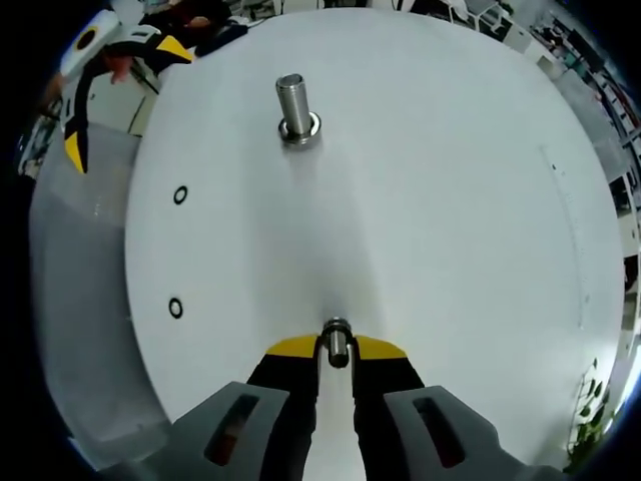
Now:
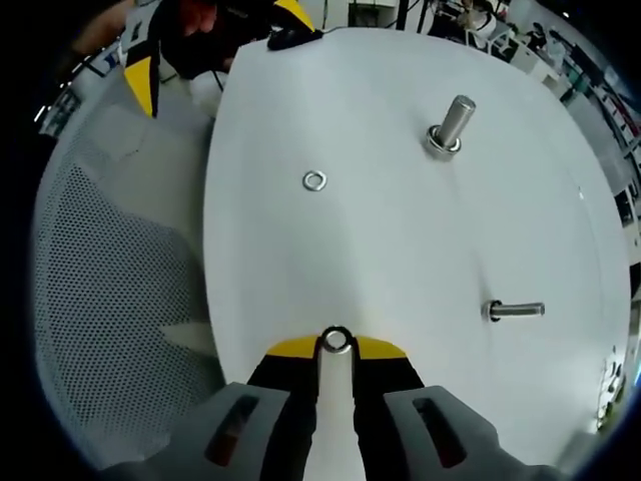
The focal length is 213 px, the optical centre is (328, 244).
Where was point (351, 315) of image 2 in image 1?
[196, 308]
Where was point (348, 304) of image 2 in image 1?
[194, 298]
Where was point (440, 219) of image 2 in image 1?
[277, 220]
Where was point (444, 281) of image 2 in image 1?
[273, 286]
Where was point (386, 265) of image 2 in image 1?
[219, 267]
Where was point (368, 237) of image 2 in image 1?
[208, 243]
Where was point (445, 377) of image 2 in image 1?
hidden
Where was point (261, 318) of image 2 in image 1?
[152, 305]
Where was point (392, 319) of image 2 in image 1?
[224, 315]
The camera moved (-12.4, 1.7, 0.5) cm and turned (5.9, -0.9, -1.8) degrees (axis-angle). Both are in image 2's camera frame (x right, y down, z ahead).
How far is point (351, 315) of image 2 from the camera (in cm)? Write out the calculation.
Same point in image 1: (196, 308)
Lens distortion: too large to triangulate
Estimated depth: about 13.6 cm
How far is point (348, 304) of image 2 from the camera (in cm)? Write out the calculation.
Same point in image 1: (194, 298)
Lens distortion: too large to triangulate
Estimated depth: about 13.8 cm
